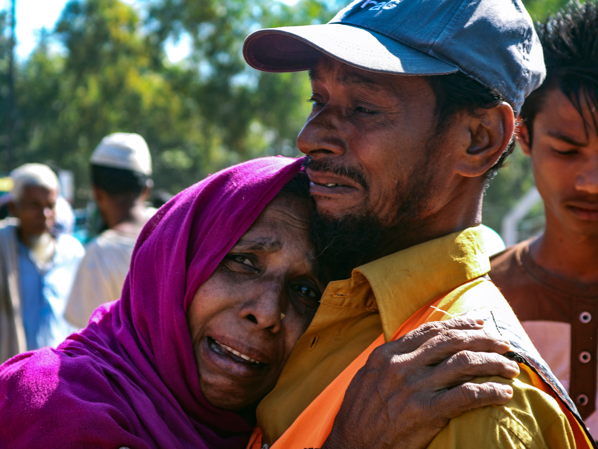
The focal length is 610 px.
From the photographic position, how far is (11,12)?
66.2 ft

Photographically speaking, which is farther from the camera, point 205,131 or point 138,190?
point 205,131

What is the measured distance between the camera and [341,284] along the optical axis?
1.87 metres

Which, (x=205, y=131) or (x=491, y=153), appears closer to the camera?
(x=491, y=153)

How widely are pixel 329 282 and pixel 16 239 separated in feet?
14.2

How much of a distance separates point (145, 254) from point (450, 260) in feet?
3.75

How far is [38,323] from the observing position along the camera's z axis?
16.8 ft

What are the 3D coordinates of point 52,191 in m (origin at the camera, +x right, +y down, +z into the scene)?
(-2.30, -0.31, 5.70)

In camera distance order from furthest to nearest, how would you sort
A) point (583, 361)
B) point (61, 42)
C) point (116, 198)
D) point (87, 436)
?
point (61, 42), point (116, 198), point (583, 361), point (87, 436)

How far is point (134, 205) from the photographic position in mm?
4768

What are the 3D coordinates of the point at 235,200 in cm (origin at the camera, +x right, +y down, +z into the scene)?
(-23, -8, 217)

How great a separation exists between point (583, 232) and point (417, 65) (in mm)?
1519

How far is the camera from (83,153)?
28.5 m

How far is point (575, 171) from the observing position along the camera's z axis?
2783 mm

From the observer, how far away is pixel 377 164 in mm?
1880

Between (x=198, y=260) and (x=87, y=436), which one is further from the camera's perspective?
(x=198, y=260)

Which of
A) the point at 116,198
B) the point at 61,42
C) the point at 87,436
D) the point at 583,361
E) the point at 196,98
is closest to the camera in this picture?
the point at 87,436

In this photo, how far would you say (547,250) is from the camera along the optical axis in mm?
3038

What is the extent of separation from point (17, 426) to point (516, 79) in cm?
180

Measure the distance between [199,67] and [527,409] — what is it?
20.9 metres

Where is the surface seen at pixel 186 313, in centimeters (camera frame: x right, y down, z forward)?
(-39, 31, 212)

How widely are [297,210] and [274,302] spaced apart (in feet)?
1.24

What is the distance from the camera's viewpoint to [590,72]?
9.16ft
